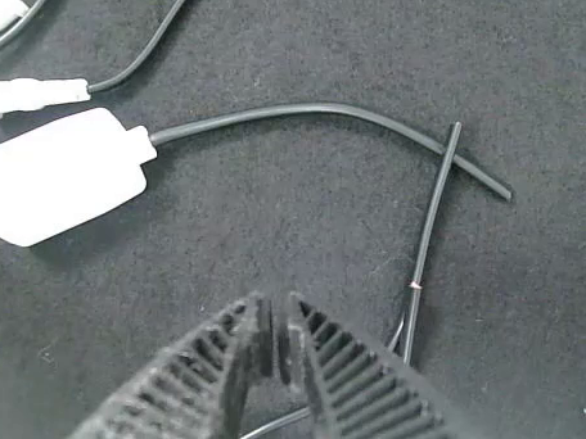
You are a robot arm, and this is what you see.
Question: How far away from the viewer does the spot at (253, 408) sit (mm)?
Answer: Depth: 185 mm.

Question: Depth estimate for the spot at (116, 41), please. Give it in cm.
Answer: The camera is 21 cm from the spot at (116, 41).

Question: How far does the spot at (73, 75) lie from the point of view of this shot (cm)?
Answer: About 21 cm from the camera.

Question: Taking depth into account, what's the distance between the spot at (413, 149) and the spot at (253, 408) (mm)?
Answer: The distance is about 99 mm.

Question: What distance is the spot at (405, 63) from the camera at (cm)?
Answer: Close to 20 cm.

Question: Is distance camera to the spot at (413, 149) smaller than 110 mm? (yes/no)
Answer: No.

